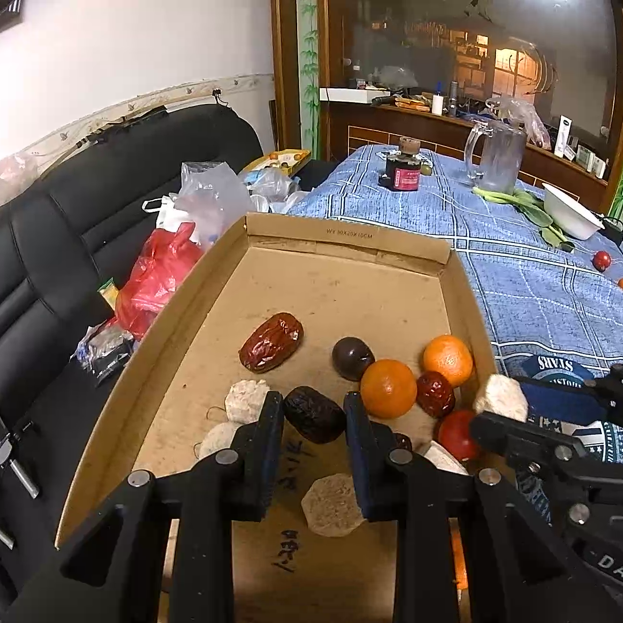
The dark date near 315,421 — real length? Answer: around 0.028 m
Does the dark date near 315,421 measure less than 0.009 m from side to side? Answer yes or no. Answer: no
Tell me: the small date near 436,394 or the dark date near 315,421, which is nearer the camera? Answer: It's the dark date.
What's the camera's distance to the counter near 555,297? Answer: 0.253 m from the camera.
